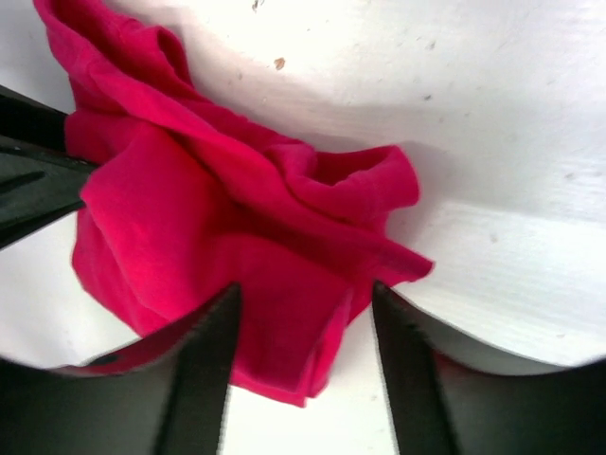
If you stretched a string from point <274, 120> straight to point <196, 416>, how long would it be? 147 mm
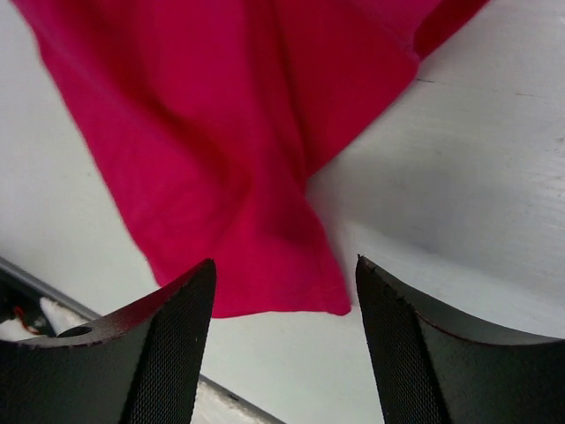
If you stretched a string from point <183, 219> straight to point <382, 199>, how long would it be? 105 mm
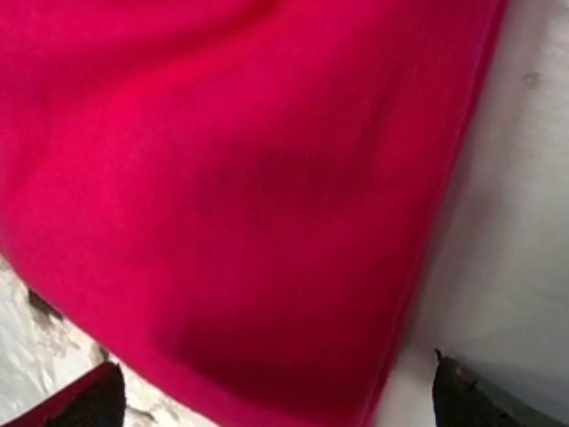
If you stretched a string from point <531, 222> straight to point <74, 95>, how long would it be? 101 mm
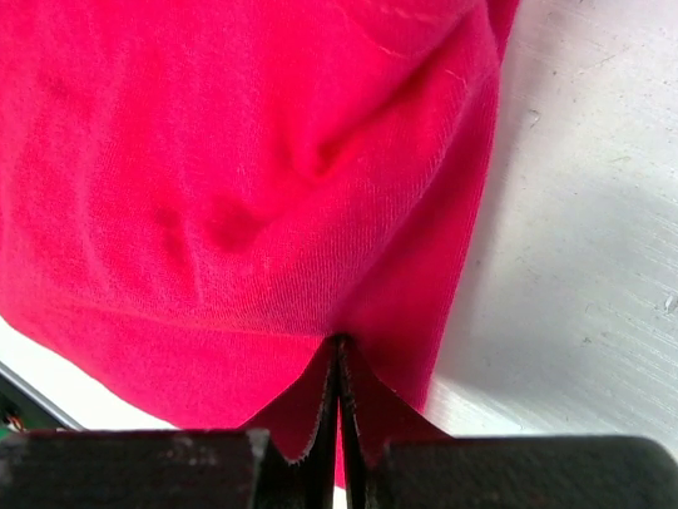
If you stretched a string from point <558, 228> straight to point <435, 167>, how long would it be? 28 mm
